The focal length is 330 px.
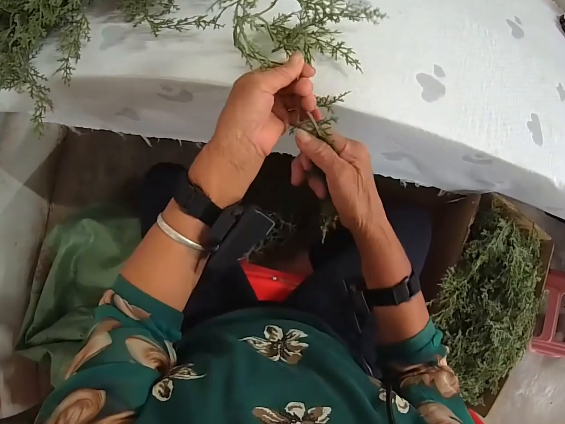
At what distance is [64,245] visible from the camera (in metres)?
0.745

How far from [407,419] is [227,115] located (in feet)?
1.063

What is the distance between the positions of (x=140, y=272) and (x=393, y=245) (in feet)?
0.836

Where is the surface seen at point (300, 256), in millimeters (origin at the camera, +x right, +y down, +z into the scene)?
(43, 106, 779)

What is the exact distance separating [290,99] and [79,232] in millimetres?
706

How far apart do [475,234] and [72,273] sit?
3.459 feet

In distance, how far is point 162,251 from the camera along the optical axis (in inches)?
12.18

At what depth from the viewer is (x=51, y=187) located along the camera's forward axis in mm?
1084

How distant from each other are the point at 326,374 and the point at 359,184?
18.0cm

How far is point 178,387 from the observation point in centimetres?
23.3

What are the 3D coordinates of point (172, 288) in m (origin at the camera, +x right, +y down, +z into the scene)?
(-0.109, 0.075, 0.308)

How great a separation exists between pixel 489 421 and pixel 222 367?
1700mm

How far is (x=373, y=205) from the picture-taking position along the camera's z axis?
306 millimetres

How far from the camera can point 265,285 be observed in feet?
2.032

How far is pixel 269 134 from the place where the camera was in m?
0.311

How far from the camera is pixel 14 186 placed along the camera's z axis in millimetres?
827

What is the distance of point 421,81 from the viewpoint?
40.5cm

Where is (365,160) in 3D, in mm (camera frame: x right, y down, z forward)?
(79, -50, 304)
